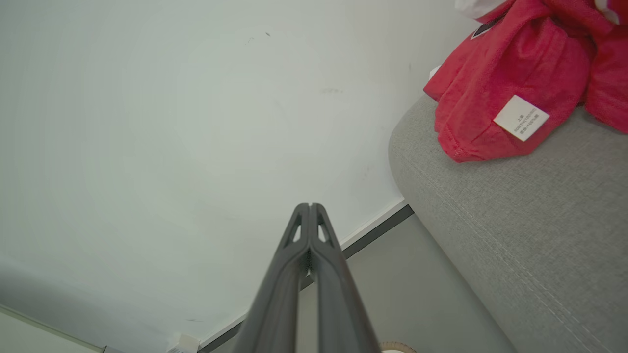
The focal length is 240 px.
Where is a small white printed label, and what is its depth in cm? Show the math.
Position in the image: (520, 118)
Edges: (505, 106), (536, 129)
Apparent span = sqrt((536 - 505)^2 + (129 - 106)^2) = 39 px
Physical span ≈ 3.1 cm
Distance from the camera = focal length * physical span / apparent span = 240 * 3.1 / 39 = 19.1 cm
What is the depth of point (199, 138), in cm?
56.5
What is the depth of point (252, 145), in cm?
58.2
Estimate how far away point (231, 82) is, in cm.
51.2
